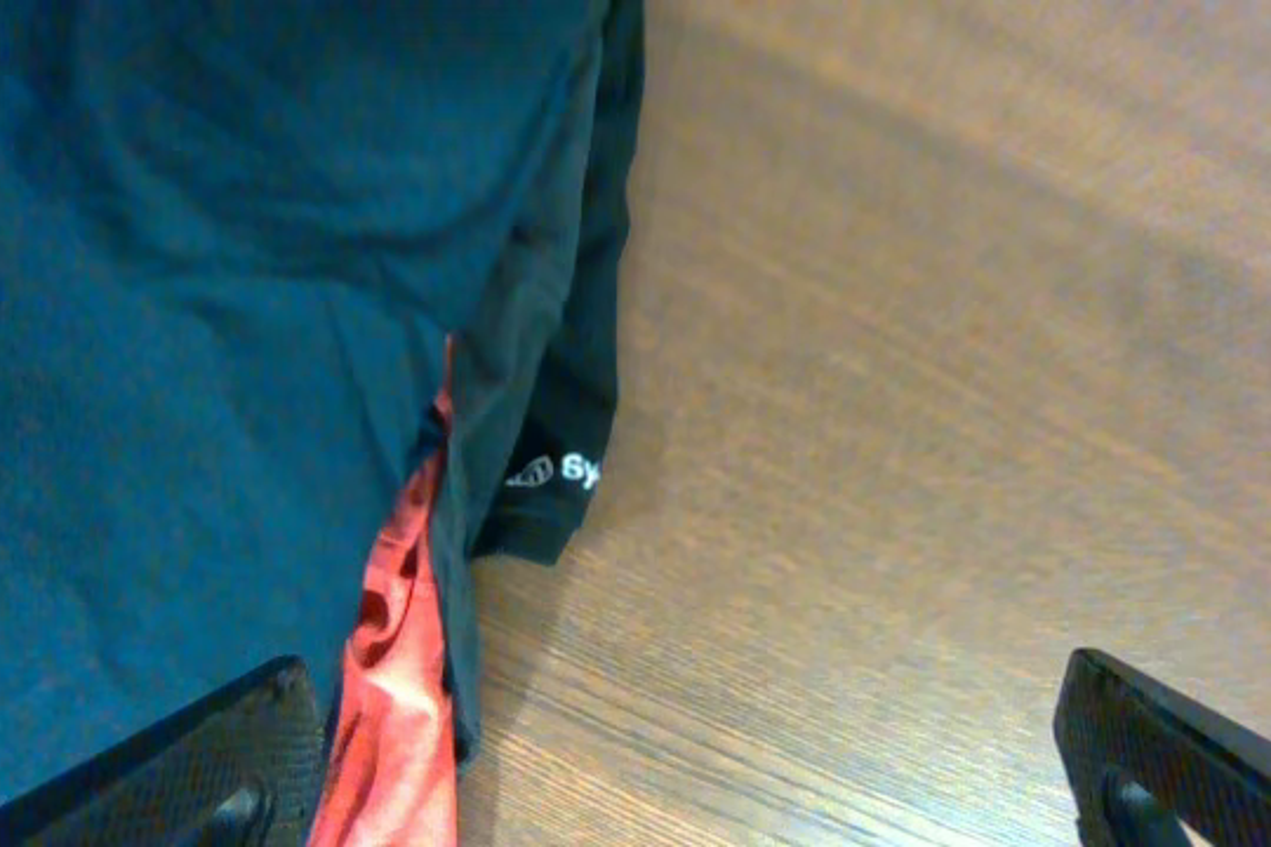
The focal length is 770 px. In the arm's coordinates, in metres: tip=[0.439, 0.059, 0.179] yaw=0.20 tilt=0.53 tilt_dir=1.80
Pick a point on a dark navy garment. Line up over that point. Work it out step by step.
Dark navy garment: pixel (245, 175)
Spot straight below the gripper: (699, 550)
Error right in the picture ≈ -0.136 m
Error up in the picture ≈ 0.117 m
Picture right, in the arm's axes = (cos(yaw), sin(yaw)) = (cos(0.20), sin(0.20)) = (0.980, 0.199)
Picture up, in the arm's axes = (-sin(yaw), cos(yaw)) = (-0.199, 0.980)
Move = error right × picture right + error up × picture up = -0.136 × (0.980, 0.199) + 0.117 × (-0.199, 0.980) = (-0.157, 0.088) m
Target = tip + move = (0.439, 0.059) + (-0.157, 0.088) = (0.282, 0.147) m
Length of the move = √((-0.157)² + 0.088²) = 0.180 m
Lined up before the move (within 0.02 m)? 0.180 ≥ 0.02, so no
